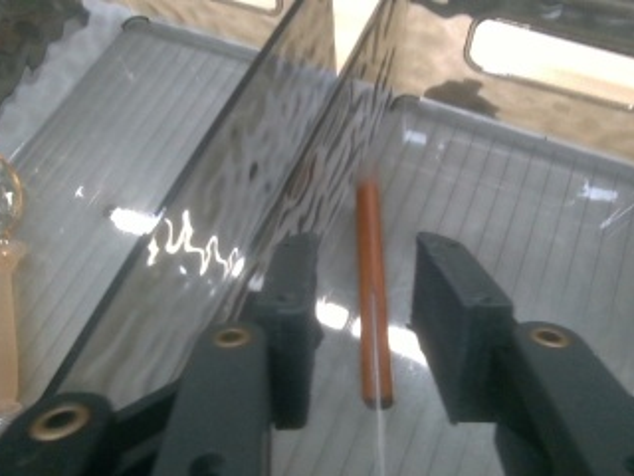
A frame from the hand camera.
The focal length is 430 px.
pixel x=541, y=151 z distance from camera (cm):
22.0
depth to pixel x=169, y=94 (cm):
25.6
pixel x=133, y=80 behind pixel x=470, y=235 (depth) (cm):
5.6
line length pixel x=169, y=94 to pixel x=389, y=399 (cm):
20.7
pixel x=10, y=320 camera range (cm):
19.9
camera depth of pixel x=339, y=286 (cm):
20.1
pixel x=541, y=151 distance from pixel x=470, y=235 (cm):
6.2
